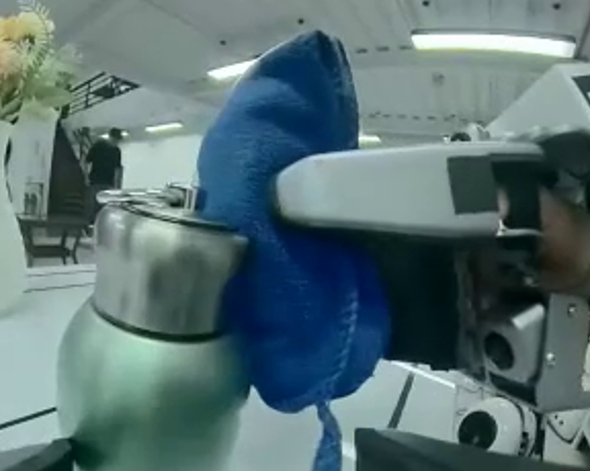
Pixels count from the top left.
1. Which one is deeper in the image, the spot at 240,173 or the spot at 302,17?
spot at 302,17
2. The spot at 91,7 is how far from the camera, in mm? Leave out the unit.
2275
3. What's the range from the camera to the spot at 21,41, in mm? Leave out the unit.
204
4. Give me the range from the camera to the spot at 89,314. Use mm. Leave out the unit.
79
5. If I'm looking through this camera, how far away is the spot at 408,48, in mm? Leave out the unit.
2867
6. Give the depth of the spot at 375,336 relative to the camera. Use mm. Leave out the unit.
125
